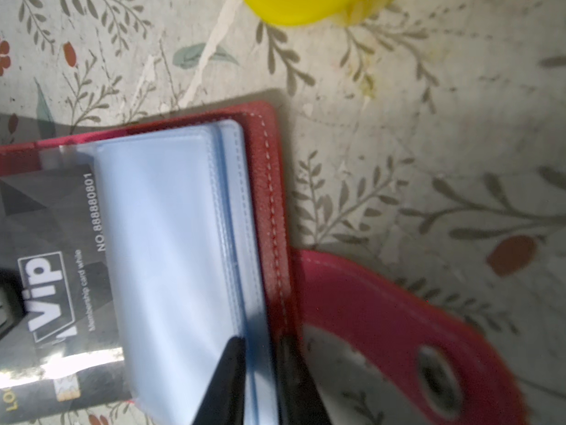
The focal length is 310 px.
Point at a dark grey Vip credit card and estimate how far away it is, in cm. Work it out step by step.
Pixel: (24, 223)
Edge pixels: (14, 175), (63, 411)
Size in the image = √((63 - 14)² + (411 - 175)²) = 241 px
Real size ≈ 8.4 cm
Depth = focal length × real size / size in the image = 310 × 8.4 / 241 = 10.8 cm
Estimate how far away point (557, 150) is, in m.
0.067
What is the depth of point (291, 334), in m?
0.093
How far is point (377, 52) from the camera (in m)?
0.078
